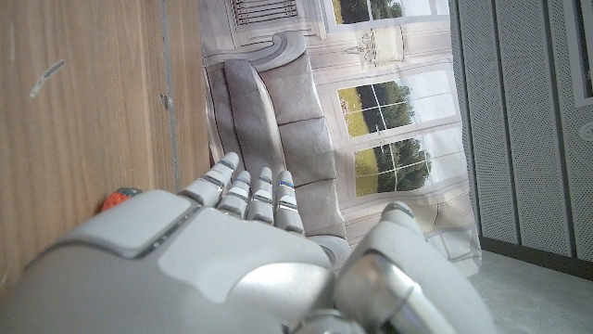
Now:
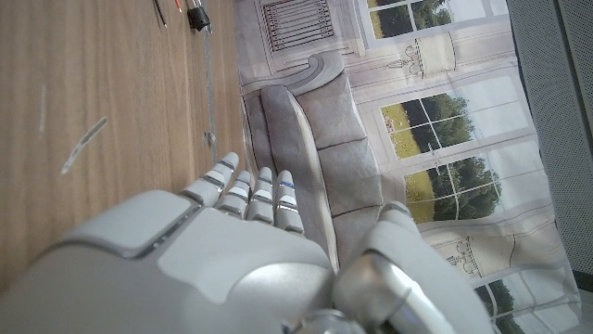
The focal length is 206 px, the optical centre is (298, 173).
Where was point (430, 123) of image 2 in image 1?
[379, 107]
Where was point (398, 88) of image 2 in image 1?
[354, 73]
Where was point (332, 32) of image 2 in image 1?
[295, 12]
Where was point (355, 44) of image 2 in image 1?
[317, 26]
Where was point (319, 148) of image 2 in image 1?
[279, 124]
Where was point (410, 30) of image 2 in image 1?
[367, 19]
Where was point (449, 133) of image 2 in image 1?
[394, 116]
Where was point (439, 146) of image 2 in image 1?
[385, 127]
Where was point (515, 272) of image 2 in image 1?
[437, 234]
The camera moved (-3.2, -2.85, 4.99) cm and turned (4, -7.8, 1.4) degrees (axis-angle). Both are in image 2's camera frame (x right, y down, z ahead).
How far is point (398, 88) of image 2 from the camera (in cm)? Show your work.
In image 1: (354, 73)
Lens distortion: small, but non-square pixels can throw off triangulation
Depth ~ 61.5 cm
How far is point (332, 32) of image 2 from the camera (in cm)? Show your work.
In image 1: (295, 12)
Lens distortion: small, but non-square pixels can throw off triangulation
Depth ~ 61.2 cm
